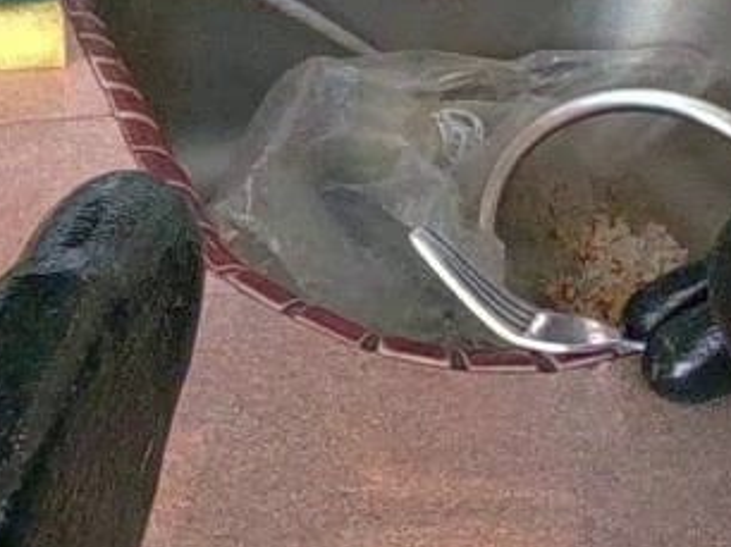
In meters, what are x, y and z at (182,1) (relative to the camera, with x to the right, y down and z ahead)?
(-0.085, -0.128, 0.442)

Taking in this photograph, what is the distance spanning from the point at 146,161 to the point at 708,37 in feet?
1.316

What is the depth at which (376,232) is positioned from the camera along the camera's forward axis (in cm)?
44.7

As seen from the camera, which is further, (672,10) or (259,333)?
(672,10)

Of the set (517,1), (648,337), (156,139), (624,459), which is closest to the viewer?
(624,459)

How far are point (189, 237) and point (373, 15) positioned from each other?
0.436 m

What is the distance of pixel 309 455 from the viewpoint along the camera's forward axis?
0.197 meters

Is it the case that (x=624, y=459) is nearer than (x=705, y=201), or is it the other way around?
(x=624, y=459)

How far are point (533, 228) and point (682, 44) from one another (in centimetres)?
16.9

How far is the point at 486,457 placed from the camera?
203 mm

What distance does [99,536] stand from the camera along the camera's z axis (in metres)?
0.077

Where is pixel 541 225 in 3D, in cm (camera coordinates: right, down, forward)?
(9.2, -2.6, 50.0)

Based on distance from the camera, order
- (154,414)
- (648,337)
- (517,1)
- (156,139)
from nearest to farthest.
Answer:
1. (154,414)
2. (648,337)
3. (156,139)
4. (517,1)

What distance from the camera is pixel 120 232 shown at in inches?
3.47

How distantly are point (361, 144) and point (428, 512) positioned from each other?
0.285m

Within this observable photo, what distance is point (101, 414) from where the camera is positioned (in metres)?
0.075

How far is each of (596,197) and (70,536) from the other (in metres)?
0.464

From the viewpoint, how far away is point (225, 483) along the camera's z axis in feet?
0.620

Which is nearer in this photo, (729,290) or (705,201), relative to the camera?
(729,290)

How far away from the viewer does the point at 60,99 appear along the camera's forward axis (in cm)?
29.1

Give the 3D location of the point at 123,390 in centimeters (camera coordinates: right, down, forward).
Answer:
(-1.9, 0.9, 8.0)

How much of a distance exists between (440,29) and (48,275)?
19.01 inches

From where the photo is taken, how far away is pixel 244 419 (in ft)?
0.661
